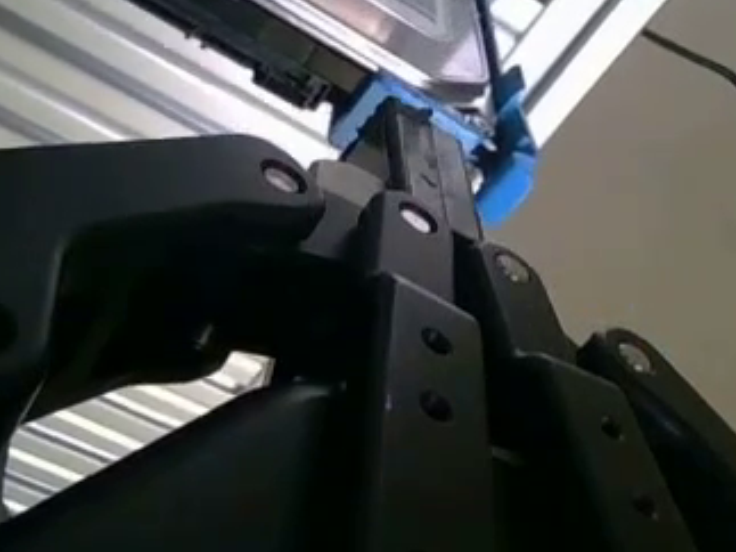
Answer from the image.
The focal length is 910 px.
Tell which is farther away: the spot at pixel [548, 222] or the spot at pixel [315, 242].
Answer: spot at pixel [548, 222]
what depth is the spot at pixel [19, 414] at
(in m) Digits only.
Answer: 0.074
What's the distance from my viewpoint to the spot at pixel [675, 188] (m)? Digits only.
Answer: 1.313
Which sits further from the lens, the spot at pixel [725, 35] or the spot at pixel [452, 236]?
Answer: spot at pixel [725, 35]
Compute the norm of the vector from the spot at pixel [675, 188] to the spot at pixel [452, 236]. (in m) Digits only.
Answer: 1.268
